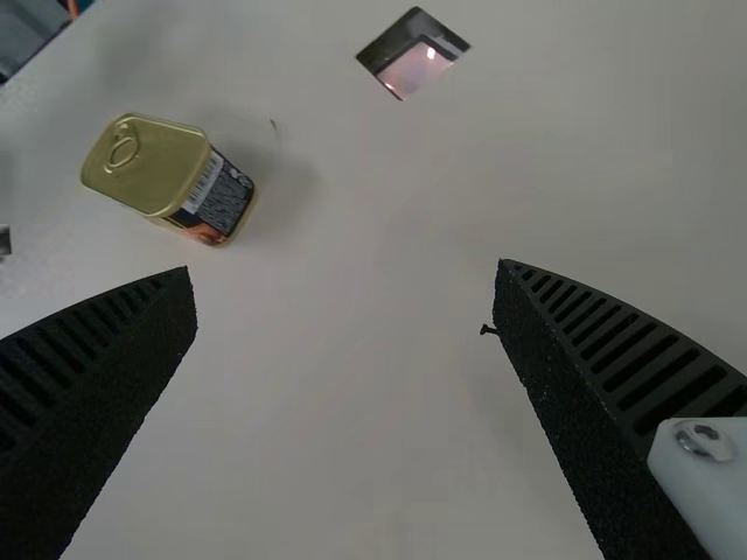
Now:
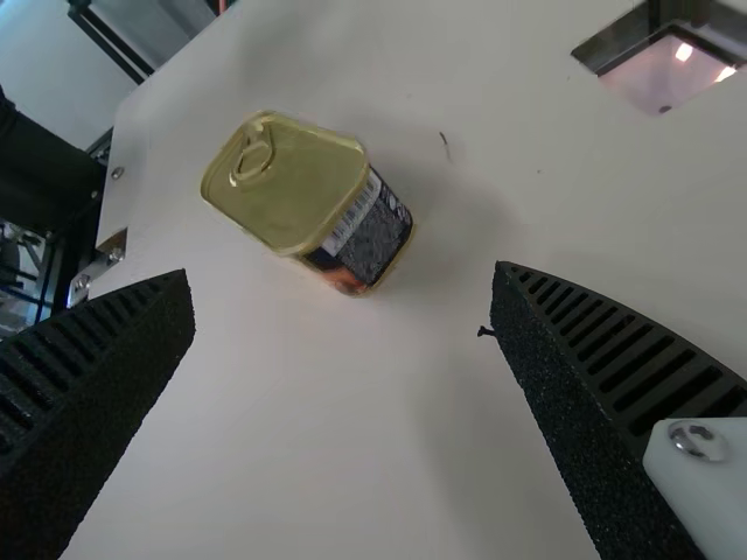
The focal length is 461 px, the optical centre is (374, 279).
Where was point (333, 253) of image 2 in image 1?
[192, 212]
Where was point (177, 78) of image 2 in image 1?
[39, 82]
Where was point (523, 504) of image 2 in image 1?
[331, 354]
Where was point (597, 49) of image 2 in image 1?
[373, 54]
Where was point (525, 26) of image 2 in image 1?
[329, 35]
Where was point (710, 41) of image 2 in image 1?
[441, 46]
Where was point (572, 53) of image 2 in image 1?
[356, 57]
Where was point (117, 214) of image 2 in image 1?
out of view
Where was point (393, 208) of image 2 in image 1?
[236, 177]
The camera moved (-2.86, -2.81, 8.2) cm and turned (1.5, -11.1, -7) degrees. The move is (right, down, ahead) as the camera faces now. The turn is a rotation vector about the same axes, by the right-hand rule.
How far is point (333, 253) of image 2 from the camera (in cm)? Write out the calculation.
Match in image 1: (192, 212)
Lens distortion: small
Corrected for the turn = (192, 212) rotated by (-1.5, 11.1, 7) degrees = (297, 212)
Disparity in y = 212 - 253 = -41 px
Pixels from centre = 212 - 279 = -67 px
Depth = (focal length * move down - pixels from centre * move ahead) / disparity = (461 * (-2.81) - (-67) * 8.2) / (-41) = (-1295.41 - (-549.4)) / (-41) = -746.01 / (-41) = 18.2 cm
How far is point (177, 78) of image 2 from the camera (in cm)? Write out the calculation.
Match in image 1: (39, 82)
Lens distortion: small
Corrected for the turn = (39, 82) rotated by (-1.5, 11.1, 7) degrees = (184, 86)
Disparity in y = 86 - 78 = 8 px, too small to triangulate
Estimated depth ~ 47.5 cm
